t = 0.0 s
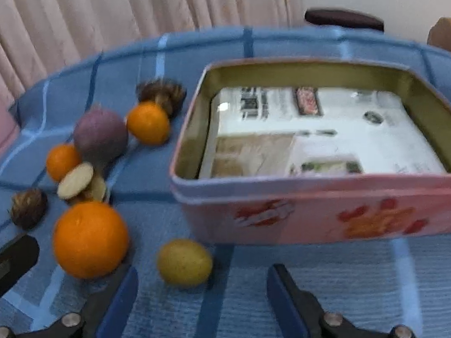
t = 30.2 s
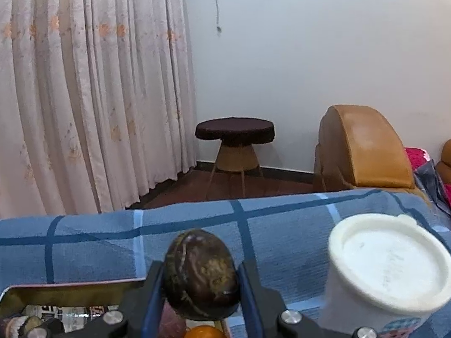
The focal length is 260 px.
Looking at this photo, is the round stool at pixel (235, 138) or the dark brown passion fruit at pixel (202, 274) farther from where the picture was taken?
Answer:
the round stool
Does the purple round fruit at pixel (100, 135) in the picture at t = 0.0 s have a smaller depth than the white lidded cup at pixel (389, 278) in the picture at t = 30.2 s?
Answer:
no
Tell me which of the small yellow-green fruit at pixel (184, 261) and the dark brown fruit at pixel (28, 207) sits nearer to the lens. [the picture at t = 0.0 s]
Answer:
the small yellow-green fruit
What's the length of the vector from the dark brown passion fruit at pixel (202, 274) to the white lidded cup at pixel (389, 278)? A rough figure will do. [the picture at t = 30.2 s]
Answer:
111 millimetres
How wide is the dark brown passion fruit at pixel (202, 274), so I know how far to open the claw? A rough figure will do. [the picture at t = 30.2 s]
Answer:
32 millimetres
